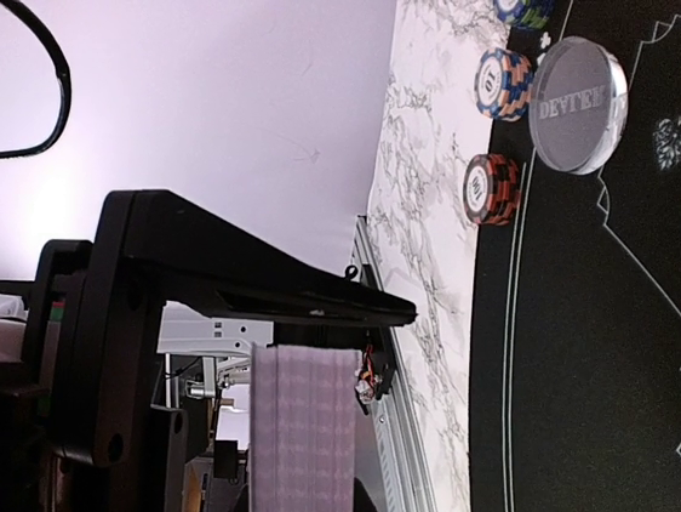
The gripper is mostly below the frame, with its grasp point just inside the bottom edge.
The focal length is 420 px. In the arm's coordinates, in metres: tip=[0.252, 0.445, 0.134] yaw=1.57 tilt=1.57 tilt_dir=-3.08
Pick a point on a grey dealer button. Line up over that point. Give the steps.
Grey dealer button: at (578, 108)
Going straight down, the gripper lands at: (299, 499)
Offset right in the picture ≈ 0.099 m
Offset up in the picture ≈ 0.095 m
Picture right, in the arm's axes = (cos(yaw), sin(yaw)) = (cos(1.57), sin(1.57)) = (0.001, 1.000)
Picture up, in the arm's axes = (-sin(yaw), cos(yaw)) = (-1.000, 0.001)
Move = offset right × picture right + offset up × picture up = 0.099 × (0.001, 1.000) + 0.095 × (-1.000, 0.001) = (-0.095, 0.099) m
Goal = tip + move = (0.252, 0.445) + (-0.095, 0.099) = (0.157, 0.544) m
Distance to move = √((-0.095)² + 0.099²) = 0.137 m
Already lined up (within 0.02 m)? 0.137 ≥ 0.02, so no
